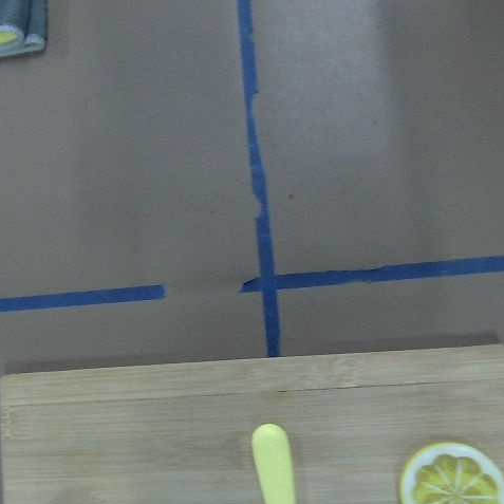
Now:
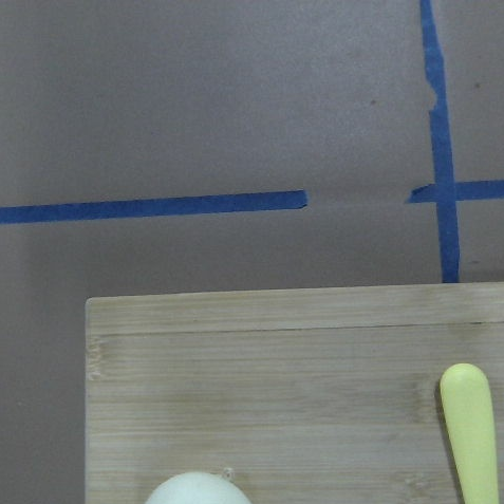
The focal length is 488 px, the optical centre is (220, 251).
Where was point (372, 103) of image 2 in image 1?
[213, 213]
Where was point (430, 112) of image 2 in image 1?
[256, 219]
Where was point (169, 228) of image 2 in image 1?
[63, 318]
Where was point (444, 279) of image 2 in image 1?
[268, 353]
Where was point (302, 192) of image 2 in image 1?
[161, 286]
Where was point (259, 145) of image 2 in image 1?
[128, 249]
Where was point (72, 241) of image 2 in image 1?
out of view
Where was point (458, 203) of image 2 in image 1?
[277, 291]
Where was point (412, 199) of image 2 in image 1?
[244, 289]
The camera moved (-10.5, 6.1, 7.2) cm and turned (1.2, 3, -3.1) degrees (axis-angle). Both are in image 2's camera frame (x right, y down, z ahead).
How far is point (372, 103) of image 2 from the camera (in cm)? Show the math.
In image 1: (213, 213)
Lens distortion: small
With the camera's turn undone = (213, 213) rotated by (-1.2, -3, 3.1) degrees = (189, 222)
Parallax in x = 189 - 372 = -183 px
Pixels from centre = 189 - 220 = -31 px
Depth = (focal length × move right - pixels from centre × move ahead) / parallax = (488 × (-10.5) - (-31) × 7.2) / (-183) = (-5124 - (-223.2)) / (-183) = -4900.8 / (-183) = 26.8 cm
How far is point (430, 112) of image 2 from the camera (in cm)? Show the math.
In image 1: (256, 219)
Lens distortion: small
With the camera's turn undone = (256, 219) rotated by (-1.2, -3, 3.1) degrees = (232, 231)
Parallax in x = 232 - 430 = -198 px
Pixels from centre = 232 - 220 = 12 px
Depth = (focal length × move right - pixels from centre × move ahead) / parallax = (488 × (-10.5) - 12 × 7.2) / (-198) = (-5124 - 86.4) / (-198) = -5210.4 / (-198) = 26.3 cm
